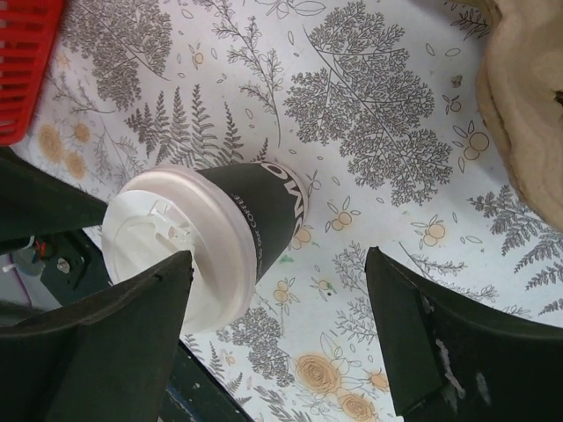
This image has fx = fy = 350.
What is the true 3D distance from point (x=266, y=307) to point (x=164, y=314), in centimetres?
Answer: About 19.5 cm.
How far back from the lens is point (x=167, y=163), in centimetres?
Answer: About 30.3 cm.
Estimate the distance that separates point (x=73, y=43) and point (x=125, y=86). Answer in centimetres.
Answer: About 7.0 cm.
